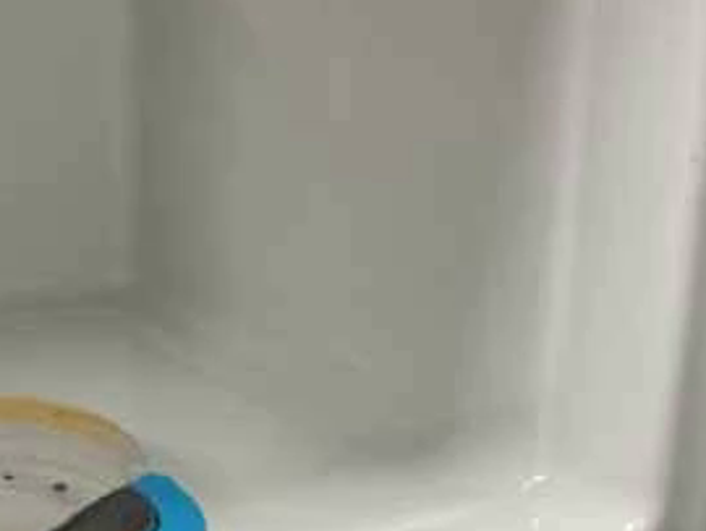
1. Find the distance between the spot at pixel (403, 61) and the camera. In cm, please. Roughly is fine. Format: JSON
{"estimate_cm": 29}
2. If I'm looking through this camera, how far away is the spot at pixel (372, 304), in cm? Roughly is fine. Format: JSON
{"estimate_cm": 30}
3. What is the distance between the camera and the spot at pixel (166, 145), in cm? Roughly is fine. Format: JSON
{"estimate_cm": 39}
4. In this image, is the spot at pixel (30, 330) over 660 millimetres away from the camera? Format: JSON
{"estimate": false}
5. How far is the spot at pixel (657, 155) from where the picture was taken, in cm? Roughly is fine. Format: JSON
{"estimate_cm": 22}
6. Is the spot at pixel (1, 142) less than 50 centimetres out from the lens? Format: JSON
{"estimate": true}
